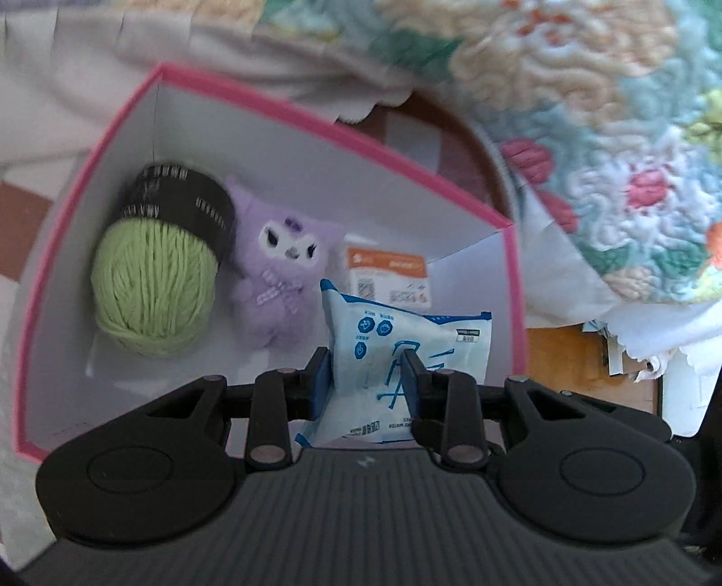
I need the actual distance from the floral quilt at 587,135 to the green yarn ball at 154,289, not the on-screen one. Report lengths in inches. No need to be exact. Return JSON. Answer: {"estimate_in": 11}
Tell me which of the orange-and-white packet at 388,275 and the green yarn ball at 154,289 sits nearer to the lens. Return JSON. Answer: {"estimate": "green yarn ball"}
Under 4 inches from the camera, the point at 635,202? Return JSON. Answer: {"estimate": false}
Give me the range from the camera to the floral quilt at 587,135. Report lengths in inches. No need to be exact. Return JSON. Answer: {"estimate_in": 7}
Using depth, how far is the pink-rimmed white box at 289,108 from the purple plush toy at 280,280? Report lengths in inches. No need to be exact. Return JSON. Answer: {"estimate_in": 4}
